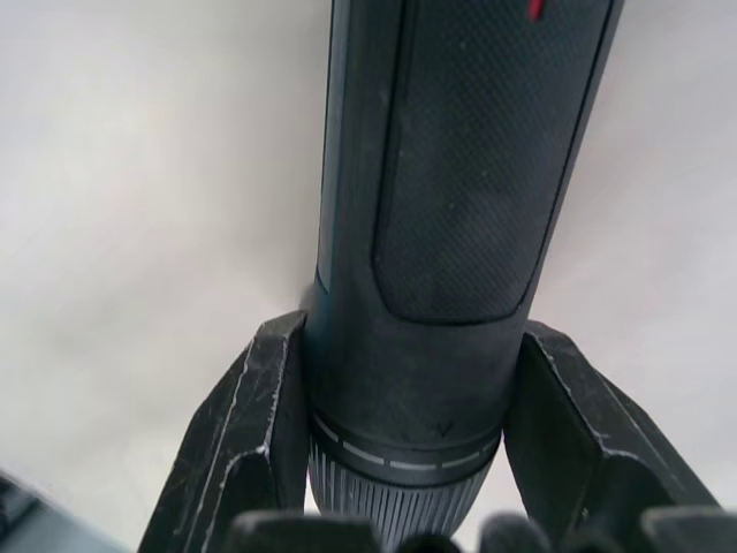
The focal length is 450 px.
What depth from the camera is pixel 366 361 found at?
69 millimetres

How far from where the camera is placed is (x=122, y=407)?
0.116m

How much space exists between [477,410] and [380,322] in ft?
0.076

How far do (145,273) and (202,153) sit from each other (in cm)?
3.1

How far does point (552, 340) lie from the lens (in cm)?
7.7

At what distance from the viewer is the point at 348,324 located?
0.226 feet

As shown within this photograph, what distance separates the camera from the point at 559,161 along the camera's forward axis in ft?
0.195

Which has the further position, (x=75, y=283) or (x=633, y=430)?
(x=75, y=283)

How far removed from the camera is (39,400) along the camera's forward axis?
0.116m

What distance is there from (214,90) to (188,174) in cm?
1.8

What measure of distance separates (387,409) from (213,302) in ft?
0.167

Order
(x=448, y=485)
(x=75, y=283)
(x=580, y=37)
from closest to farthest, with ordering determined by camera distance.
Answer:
1. (x=580, y=37)
2. (x=448, y=485)
3. (x=75, y=283)

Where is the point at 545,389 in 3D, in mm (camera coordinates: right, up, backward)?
(28, -17, -71)

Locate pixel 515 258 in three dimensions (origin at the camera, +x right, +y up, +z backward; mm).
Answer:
(20, 3, -63)

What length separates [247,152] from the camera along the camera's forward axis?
0.086 metres

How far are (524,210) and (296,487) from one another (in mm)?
55

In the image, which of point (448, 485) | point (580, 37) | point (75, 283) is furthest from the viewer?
point (75, 283)

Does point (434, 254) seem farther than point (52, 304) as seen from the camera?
No

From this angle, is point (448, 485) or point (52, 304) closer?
point (448, 485)

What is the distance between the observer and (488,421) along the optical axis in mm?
76

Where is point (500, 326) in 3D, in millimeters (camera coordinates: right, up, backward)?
(19, -7, -67)

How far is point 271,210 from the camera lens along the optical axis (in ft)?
0.299

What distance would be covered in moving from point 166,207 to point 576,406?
0.084 meters
